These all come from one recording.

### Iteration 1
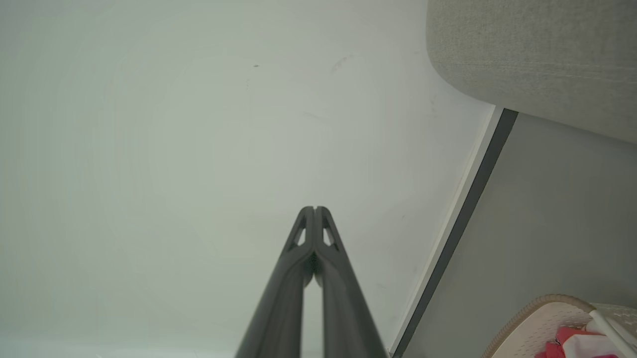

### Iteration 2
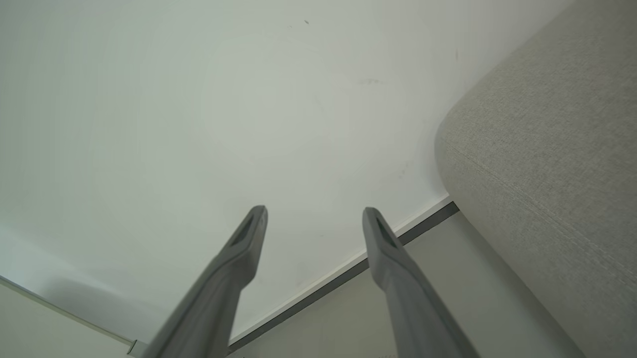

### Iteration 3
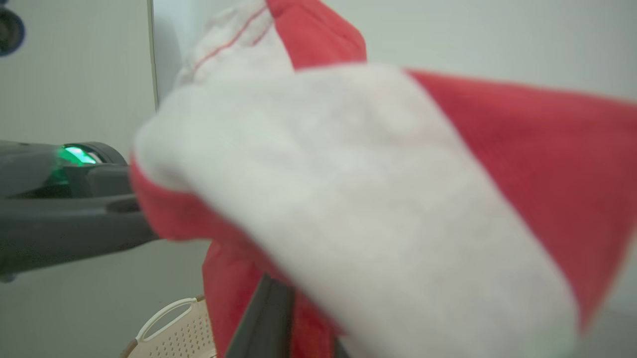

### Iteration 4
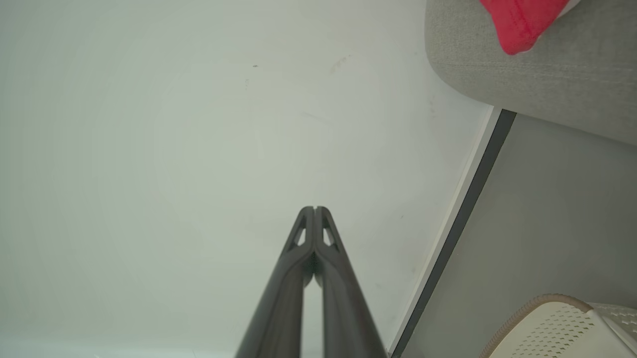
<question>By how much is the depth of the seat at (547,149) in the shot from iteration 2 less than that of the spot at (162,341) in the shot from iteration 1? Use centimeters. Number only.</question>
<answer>67.6</answer>
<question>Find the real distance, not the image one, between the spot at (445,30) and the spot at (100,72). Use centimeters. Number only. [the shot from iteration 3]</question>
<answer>76.8</answer>
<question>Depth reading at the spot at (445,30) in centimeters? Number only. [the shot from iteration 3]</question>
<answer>45.5</answer>
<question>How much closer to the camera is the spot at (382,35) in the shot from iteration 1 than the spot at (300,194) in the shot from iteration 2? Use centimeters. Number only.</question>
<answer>18.4</answer>
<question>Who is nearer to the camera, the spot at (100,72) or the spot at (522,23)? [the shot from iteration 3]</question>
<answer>spot at (522,23)</answer>
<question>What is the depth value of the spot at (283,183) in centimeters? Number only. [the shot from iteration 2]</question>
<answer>62.4</answer>
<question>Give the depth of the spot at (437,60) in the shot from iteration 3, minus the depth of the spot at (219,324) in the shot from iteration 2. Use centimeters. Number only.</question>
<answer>41.4</answer>
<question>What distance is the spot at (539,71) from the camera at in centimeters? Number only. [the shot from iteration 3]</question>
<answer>40.0</answer>
